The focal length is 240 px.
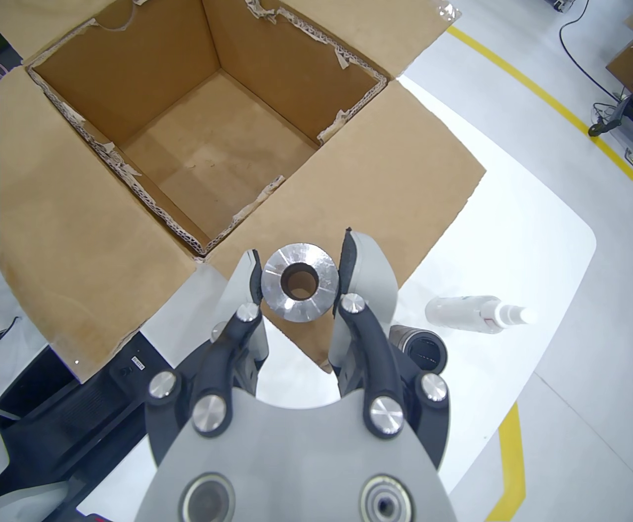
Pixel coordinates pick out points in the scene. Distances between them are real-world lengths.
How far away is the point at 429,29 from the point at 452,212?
0.185m

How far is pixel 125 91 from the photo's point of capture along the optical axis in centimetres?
30.7

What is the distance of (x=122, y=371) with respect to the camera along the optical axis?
1.888 ft

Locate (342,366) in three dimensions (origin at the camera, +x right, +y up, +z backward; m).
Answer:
(0.014, -0.046, -0.093)

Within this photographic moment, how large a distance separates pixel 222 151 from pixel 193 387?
36.1cm

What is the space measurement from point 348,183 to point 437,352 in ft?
0.667

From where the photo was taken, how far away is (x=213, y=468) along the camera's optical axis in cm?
4.8

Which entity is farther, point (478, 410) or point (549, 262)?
point (549, 262)

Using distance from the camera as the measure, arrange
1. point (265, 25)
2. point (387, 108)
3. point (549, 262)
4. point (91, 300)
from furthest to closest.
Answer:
1. point (549, 262)
2. point (265, 25)
3. point (387, 108)
4. point (91, 300)

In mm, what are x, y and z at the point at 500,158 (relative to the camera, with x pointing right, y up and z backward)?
(330, 156, -377)

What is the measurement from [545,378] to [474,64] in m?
1.688

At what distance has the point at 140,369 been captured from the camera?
1.916 feet

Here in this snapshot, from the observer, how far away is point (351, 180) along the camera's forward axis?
18.9 cm

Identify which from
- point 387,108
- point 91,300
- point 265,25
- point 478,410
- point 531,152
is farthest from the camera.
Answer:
point 531,152

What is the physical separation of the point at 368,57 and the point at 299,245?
0.688 ft

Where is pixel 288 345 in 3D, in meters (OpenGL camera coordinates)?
(-0.025, -0.124, -0.307)

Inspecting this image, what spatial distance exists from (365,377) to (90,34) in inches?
16.28

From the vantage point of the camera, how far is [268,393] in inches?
11.54

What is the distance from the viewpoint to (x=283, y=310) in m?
0.107

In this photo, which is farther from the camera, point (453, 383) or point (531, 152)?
point (531, 152)

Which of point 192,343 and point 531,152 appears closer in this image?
point 192,343

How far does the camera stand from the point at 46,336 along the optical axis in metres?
0.159

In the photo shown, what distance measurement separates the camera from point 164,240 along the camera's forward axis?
0.169 metres
